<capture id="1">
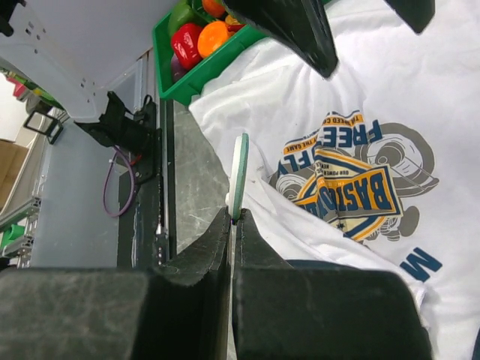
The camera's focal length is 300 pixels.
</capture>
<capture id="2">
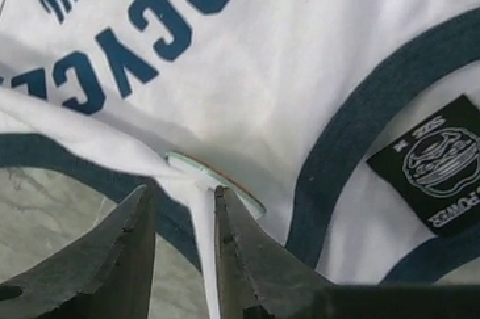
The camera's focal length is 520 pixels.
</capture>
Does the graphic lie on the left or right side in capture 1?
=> Right
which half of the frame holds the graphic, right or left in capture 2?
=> Right
